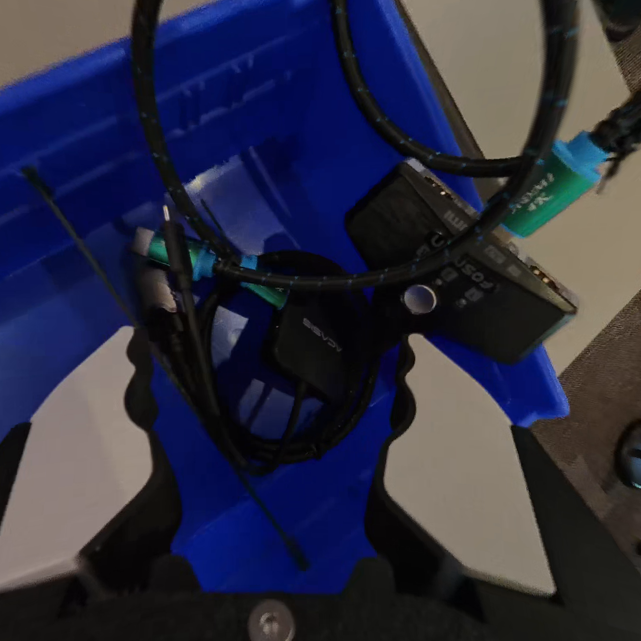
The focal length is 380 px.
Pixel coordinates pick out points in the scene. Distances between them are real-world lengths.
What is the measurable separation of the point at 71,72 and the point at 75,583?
0.452 ft

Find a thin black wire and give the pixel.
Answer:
(180,280)

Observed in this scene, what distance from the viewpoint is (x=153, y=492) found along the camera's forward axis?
0.064 metres

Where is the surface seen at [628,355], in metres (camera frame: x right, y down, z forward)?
(1.020, 0.135, 1.425)

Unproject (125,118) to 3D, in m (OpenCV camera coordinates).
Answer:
(-0.075, -0.076, 0.146)

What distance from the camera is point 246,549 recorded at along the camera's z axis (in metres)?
0.191

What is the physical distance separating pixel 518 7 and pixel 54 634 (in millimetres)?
424

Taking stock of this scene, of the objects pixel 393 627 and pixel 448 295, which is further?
pixel 448 295

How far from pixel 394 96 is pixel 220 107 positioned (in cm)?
7.7

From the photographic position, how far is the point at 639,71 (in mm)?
1461

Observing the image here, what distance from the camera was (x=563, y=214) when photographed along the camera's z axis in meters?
0.341

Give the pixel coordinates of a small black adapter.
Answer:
(308, 344)

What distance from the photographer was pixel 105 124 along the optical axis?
0.142 metres

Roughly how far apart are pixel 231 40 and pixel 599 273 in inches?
13.46

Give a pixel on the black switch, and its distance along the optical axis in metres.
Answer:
(461, 270), 0.165 metres

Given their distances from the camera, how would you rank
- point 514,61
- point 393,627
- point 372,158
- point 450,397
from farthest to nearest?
point 514,61
point 372,158
point 450,397
point 393,627

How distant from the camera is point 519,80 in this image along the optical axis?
0.325 metres

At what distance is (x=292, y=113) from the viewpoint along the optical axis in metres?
0.224

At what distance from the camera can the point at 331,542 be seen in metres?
0.173

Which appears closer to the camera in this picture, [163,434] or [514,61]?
[163,434]
